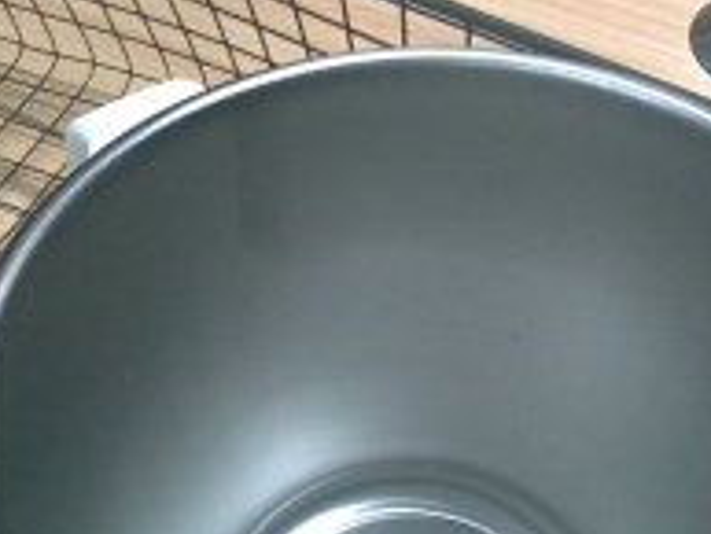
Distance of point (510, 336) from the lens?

about 10.5 centimetres

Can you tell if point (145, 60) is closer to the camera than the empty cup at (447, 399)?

nope

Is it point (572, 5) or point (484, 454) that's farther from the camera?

point (572, 5)

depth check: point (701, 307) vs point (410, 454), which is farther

point (410, 454)

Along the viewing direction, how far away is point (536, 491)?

about 11.1 centimetres

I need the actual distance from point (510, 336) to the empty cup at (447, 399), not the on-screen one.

about 1.4 centimetres

